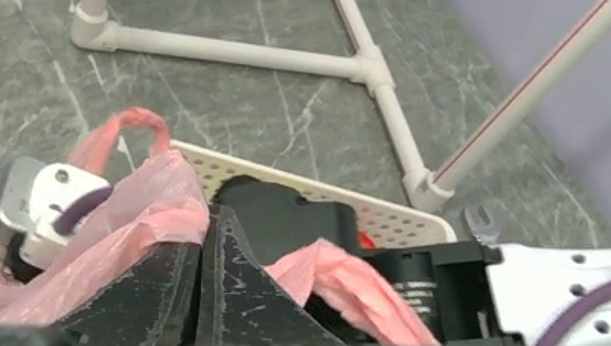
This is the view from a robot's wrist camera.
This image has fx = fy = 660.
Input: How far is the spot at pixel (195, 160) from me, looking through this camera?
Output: ~22.4 in.
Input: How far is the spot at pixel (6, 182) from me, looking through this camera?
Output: ~10.1 in.
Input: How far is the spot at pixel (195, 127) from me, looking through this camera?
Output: ~27.3 in.
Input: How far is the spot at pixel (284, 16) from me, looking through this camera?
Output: ~34.3 in.
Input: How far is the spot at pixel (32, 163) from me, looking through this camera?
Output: ~10.6 in.
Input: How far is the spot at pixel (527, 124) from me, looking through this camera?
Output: ~37.7 in.
